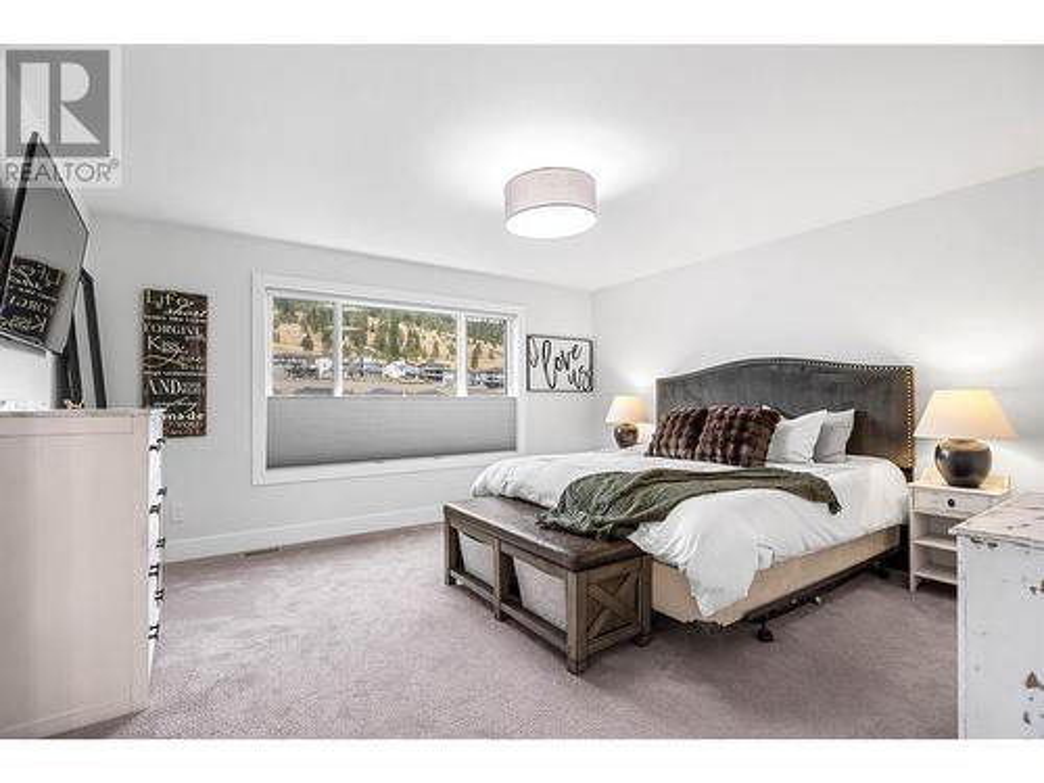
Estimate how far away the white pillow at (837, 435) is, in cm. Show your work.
Edge pixels: (841, 410), (827, 462)
True size ≈ 36.1 cm
Size in pixels = √((841 − 827)² + (462 − 410)²) = 54 px
Focal length ≈ 500 px
Depth = focal length × true size ÷ size in pixels = 500 × 36.1 ÷ 54 = 334.3 cm
